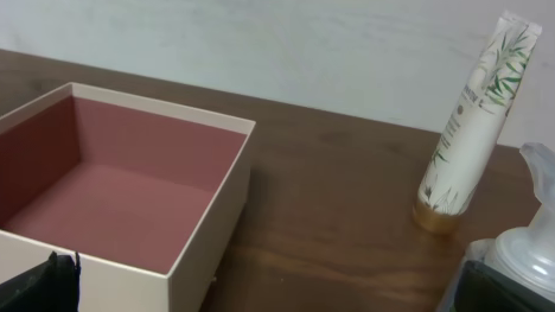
the spot at pixel (x=404, y=127) or the spot at pixel (x=103, y=185) in front: the spot at pixel (x=103, y=185)
d(the spot at pixel (x=330, y=173), the spot at pixel (x=426, y=139)): 19.9 cm
camera-to-spot at pixel (x=426, y=139) distance: 57.3 cm
